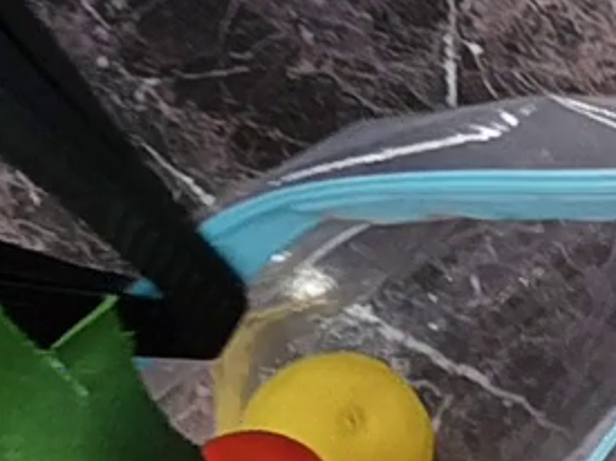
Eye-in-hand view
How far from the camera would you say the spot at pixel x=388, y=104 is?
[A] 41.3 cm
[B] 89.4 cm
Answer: [A] 41.3 cm
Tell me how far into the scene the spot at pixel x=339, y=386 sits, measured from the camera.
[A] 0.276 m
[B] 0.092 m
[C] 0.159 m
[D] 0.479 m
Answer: [A] 0.276 m
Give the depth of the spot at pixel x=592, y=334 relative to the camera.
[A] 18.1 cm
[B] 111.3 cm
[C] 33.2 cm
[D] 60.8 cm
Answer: [C] 33.2 cm
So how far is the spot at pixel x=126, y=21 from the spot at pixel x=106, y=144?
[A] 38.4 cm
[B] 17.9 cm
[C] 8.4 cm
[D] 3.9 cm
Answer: [A] 38.4 cm
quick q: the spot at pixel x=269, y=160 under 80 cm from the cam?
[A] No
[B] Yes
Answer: [B] Yes
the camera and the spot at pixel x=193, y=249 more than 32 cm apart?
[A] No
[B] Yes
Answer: [A] No
